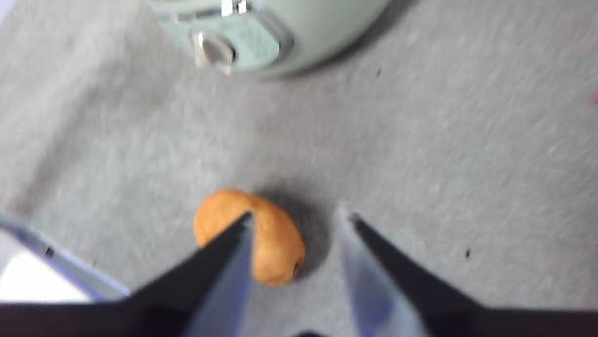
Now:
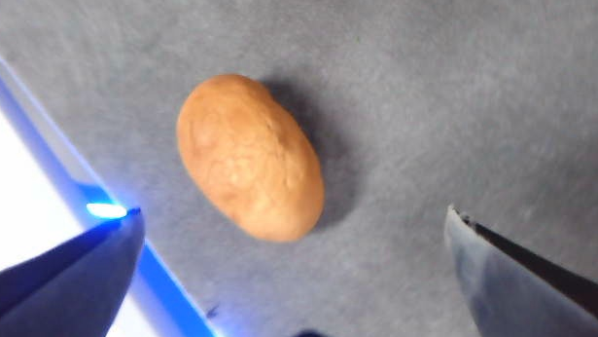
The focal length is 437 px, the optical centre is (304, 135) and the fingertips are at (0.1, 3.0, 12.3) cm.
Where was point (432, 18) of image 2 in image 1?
[332, 114]
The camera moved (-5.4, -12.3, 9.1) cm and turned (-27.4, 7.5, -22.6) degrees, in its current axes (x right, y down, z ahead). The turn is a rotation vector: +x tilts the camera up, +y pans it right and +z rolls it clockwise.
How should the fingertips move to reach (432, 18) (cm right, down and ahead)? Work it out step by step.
In image 1: (332, 114)
Lens distortion: small
Without the rotation = (332, 114) rotated by (27.4, -7.5, 22.6) degrees = (327, -109)
Parallax in y = -109 - 18 = -127 px
Pixels from centre = -109 - 135 = -244 px
Depth = (focal length * move down - pixels from centre * move ahead) / parallax = (437 * (-12.3) - (-244) * 9.1) / (-127) = (-5375.1 - (-2220.4)) / (-127) = -3154.7 / (-127) = 24.8 cm
Right of the camera = (x - centre x) * depth / focal length = (432 - 304) * 24.8 / 437 = 7.3 cm
Down from the camera = (y - centre y) * depth / focal length = (18 - 135) * 24.8 / 437 = -6.6 cm
Offset = (right, down, depth) - fingertips = (7.3, -6.6, 24.8) - (0.1, 3.0, 12.3) = (7.2, -9.6, 12.5) cm
Would closing now pinch that exact spot? no
